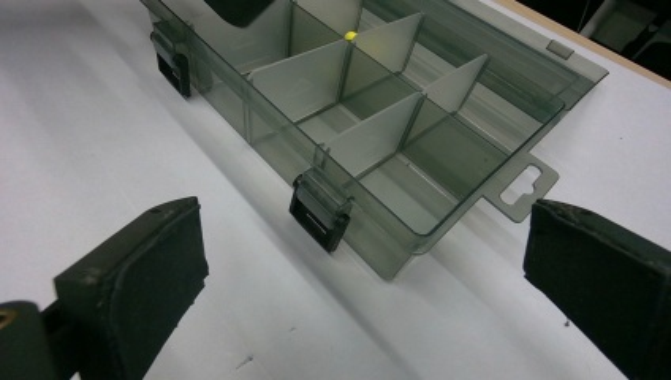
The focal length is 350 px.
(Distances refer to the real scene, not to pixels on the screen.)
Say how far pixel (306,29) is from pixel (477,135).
0.114 m
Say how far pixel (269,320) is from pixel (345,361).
0.032 m
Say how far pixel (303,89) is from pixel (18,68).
0.153 m
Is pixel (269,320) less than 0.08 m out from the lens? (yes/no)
no
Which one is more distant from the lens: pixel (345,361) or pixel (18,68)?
pixel (18,68)
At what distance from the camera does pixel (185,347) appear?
0.118 m
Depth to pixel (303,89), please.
0.178 m
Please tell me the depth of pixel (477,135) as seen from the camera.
0.150 m
